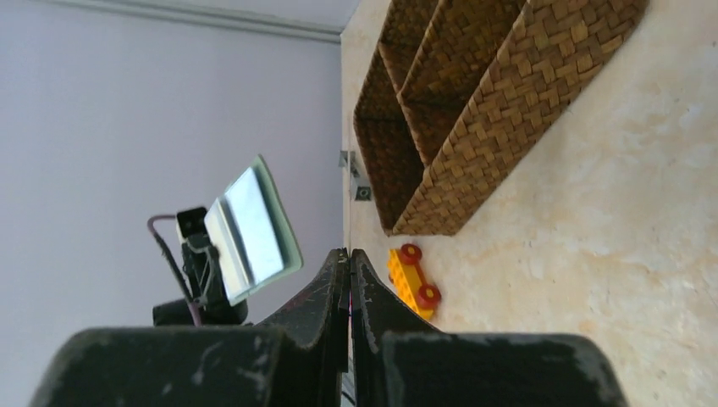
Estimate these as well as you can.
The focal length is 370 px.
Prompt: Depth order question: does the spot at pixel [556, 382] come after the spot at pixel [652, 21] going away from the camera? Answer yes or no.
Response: No

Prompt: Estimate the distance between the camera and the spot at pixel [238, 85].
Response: 795 millimeters

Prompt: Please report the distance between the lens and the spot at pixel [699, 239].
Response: 187 millimeters

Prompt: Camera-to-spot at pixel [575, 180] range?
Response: 256 millimeters

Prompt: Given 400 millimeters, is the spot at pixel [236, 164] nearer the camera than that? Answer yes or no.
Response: No

